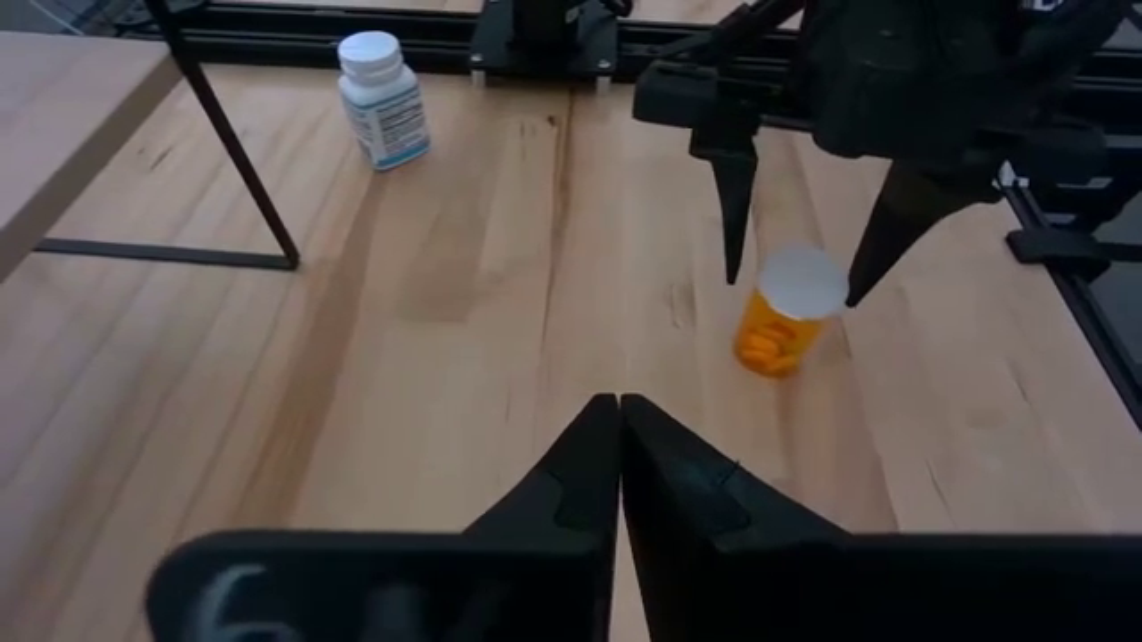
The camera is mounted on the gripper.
### If I put my fingers on the right side of the white blue-labelled bottle near [379, 82], from the camera's view, are they between the white blue-labelled bottle near [379, 82] and the orange bottle near [798, 295]? Answer in JSON.
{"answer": "yes"}

### After flipping this image so left swaps with right, is the orange bottle near [798, 295] on the right or left? Answer in JSON.
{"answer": "left"}

### To drag a selection box from the center of the orange bottle near [798, 295] to the center of the white blue-labelled bottle near [379, 82] in top-origin pixel coordinates, would the y displacement be negative or positive? Answer in JSON.
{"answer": "negative"}

